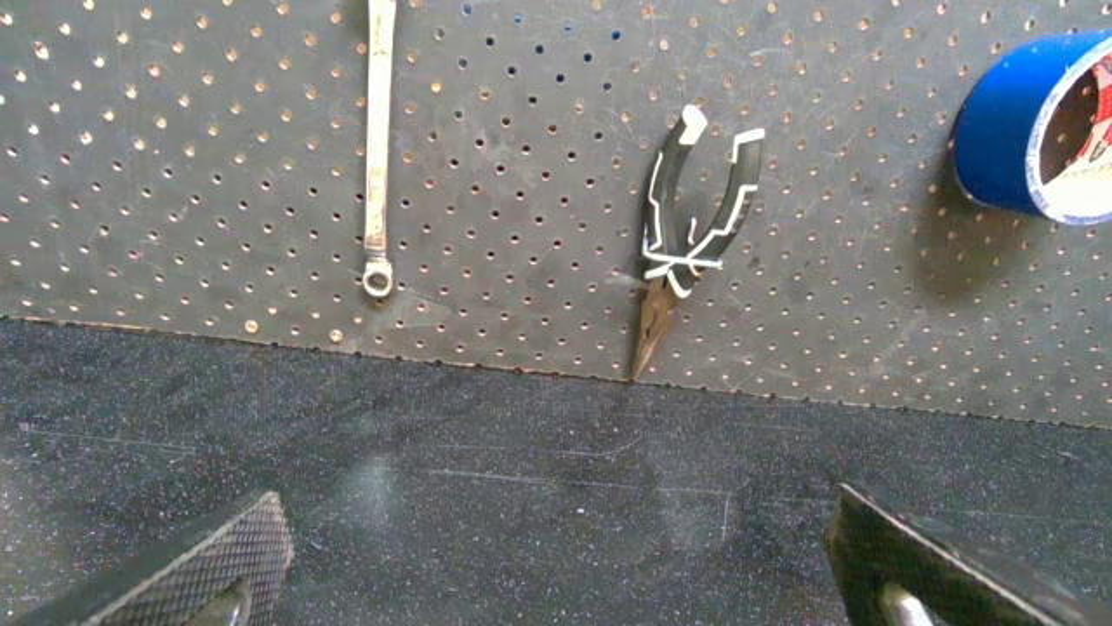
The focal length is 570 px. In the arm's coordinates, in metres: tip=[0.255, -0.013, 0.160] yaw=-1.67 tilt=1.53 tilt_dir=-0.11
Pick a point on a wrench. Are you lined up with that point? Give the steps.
Wrench: at (377, 148)
Going straight down, the gripper lands: below the image
Offset right in the image ≈ -0.106 m
Offset up in the image ≈ 0.239 m
Image right, in the arm's axes = (cos(yaw), sin(yaw)) = (cos(-1.67), sin(-1.67)) = (-0.099, -0.995)
Image up, in the arm's axes = (-sin(yaw), cos(yaw)) = (0.995, -0.099)
Move = offset right * image right + offset up * image up = -0.106 * (-0.099, -0.995) + 0.239 * (0.995, -0.099) = (0.248, 0.082) m
Target = tip + move = (0.255, -0.013) + (0.248, 0.082) = (0.503, 0.069) m
Distance to move = sqrt(0.248^2 + 0.082^2) = 0.261 m
Lined up (within 0.02 m)? 0.261 >= 0.02, so no
